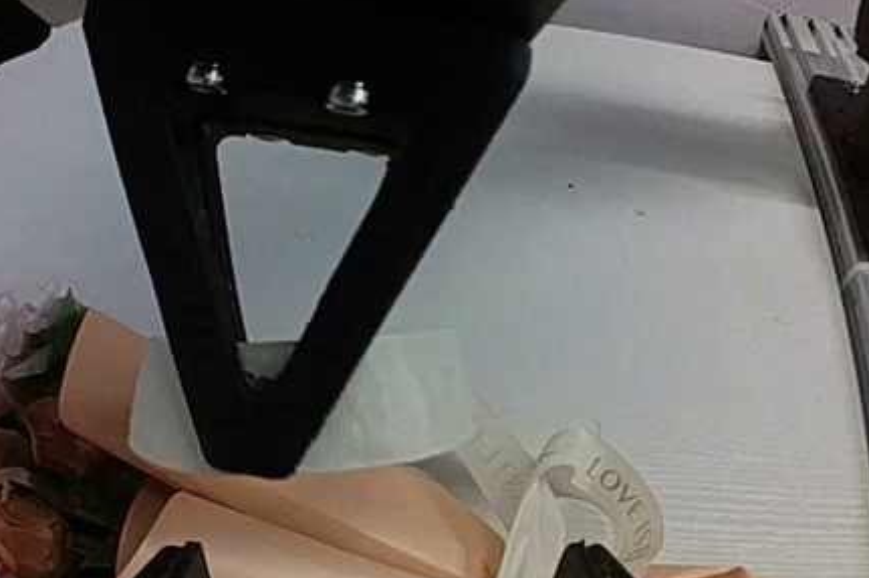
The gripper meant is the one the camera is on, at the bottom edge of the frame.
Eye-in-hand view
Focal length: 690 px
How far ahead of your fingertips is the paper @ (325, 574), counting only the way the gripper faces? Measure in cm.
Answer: 5.9 centimetres
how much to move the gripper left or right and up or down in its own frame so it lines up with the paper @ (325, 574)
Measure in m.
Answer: 0.019 metres to the left and 0.083 metres down
